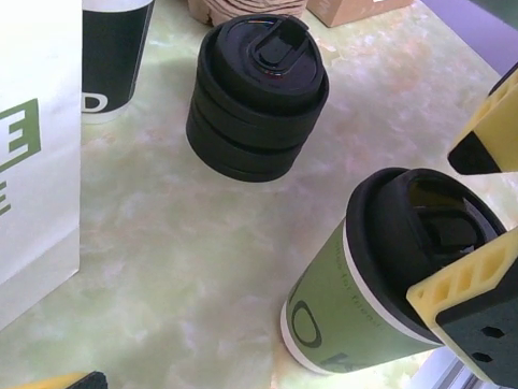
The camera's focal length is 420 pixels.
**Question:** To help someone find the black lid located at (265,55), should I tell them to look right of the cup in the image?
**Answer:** No.

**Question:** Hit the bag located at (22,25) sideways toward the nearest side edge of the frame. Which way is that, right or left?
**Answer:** Left.

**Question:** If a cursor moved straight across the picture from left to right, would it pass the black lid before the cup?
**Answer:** Yes.

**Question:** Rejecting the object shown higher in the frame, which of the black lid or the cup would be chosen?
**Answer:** The cup.

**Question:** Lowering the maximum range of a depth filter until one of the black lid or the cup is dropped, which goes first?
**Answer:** The black lid.

